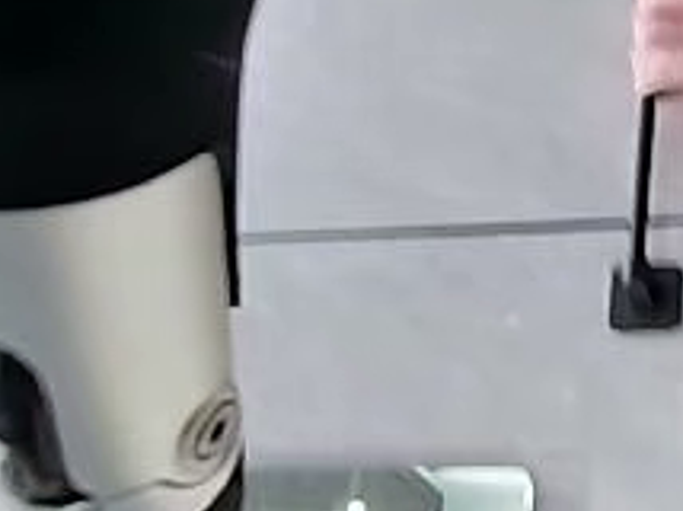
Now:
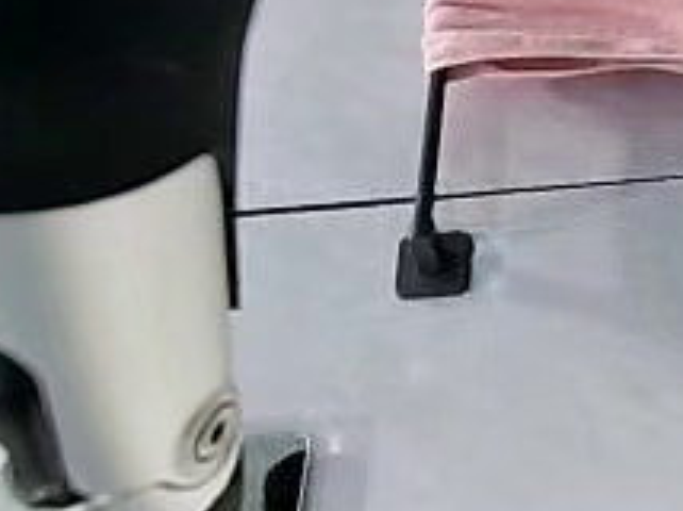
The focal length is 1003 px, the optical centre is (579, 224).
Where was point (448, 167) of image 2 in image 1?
[660, 193]
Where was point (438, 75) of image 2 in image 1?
[649, 97]
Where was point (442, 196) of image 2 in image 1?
[654, 225]
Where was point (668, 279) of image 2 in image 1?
out of view
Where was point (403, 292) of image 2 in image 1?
[616, 323]
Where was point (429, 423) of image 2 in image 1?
[644, 465]
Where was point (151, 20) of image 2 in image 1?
on the gripper
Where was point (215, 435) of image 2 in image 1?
on the gripper
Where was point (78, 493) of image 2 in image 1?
on the gripper
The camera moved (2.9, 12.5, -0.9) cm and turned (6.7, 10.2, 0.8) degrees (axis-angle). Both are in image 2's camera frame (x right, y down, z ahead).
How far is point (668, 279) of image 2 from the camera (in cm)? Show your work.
Match in image 1: out of view, so can't triangulate
Depth ~ 81.2 cm
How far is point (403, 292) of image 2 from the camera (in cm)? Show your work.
Match in image 1: (616, 323)
Lens distortion: small
With the camera's turn undone = (616, 323) rotated by (-6.7, -10.2, -0.8) degrees = (438, 446)
Shift in y = 446 - 292 = 154 px
Pixels from centre = 446 - 224 = 222 px
Depth = (focal length * move down - pixels from centre * move ahead) / shift = (1003 * 12.5 - 222 * (-0.9)) / 154 = (12537.5 - (-199.8)) / 154 = 12737.3 / 154 = 82.7 cm
